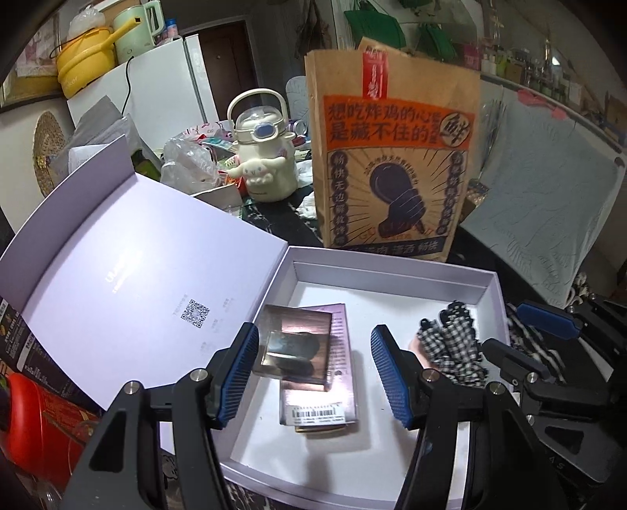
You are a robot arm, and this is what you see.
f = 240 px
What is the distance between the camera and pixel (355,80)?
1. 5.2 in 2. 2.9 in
1. 5.2 in
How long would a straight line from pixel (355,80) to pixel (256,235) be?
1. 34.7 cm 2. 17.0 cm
2. 17.0 cm
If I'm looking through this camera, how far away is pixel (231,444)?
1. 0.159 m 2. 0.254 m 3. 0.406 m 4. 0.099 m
1. 0.159 m
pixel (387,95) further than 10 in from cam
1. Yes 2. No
2. No
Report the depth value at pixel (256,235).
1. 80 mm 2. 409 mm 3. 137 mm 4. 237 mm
4. 237 mm
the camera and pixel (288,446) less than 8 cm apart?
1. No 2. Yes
1. No
